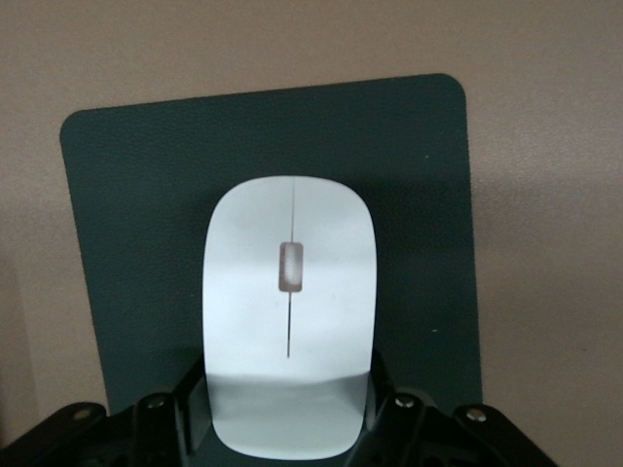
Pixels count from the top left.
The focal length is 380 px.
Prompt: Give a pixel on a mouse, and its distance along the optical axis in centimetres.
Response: (289, 292), 13.4cm

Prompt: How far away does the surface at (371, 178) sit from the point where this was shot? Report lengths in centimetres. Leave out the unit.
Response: 15.6

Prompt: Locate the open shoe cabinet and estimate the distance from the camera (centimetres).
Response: No open shoe cabinet visible.

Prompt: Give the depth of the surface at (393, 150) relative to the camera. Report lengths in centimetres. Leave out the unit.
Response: 15.5

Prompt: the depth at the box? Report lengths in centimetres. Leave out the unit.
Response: Not in this picture.

